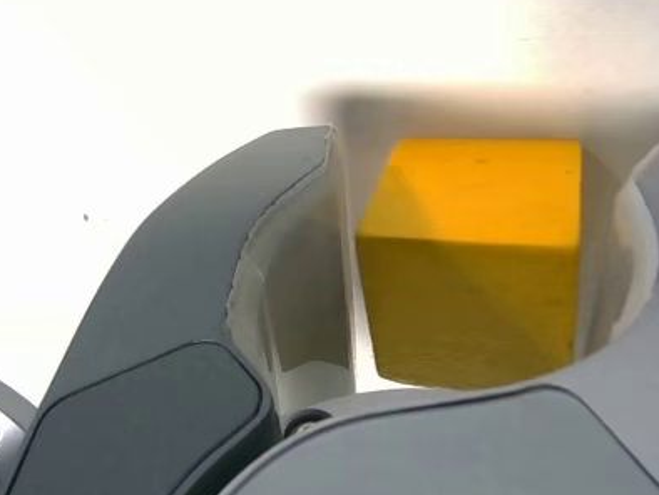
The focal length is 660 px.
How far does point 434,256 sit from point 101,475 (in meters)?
0.069

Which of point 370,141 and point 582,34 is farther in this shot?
point 370,141

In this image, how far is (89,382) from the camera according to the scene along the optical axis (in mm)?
74

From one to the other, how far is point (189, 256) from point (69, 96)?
0.370 feet

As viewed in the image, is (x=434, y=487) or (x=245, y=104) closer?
(x=434, y=487)

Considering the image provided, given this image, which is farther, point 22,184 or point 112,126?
point 22,184

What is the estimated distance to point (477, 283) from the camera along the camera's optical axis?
117 millimetres

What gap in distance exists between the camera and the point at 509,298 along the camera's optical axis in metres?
0.117

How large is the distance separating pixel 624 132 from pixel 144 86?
0.116 metres

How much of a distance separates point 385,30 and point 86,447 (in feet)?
0.340

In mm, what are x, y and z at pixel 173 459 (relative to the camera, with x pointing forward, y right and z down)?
(65, -15, 21)

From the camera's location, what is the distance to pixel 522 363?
0.124 metres

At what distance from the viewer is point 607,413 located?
0.060m

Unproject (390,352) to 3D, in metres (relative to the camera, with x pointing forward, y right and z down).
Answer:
(0.132, 0.012, 0.021)

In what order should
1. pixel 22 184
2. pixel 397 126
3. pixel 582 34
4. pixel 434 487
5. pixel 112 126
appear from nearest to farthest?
pixel 434 487
pixel 582 34
pixel 397 126
pixel 112 126
pixel 22 184

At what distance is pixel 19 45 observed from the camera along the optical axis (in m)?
0.172

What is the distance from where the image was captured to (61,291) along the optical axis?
23.6cm

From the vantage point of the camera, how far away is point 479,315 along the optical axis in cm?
12.1

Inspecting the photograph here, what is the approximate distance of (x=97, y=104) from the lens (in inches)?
6.95

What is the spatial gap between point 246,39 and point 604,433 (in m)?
0.120

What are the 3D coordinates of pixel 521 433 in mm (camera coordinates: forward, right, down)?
(59, 17, 16)

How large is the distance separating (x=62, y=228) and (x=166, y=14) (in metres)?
0.093

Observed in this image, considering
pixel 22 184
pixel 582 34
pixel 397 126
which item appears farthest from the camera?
pixel 22 184
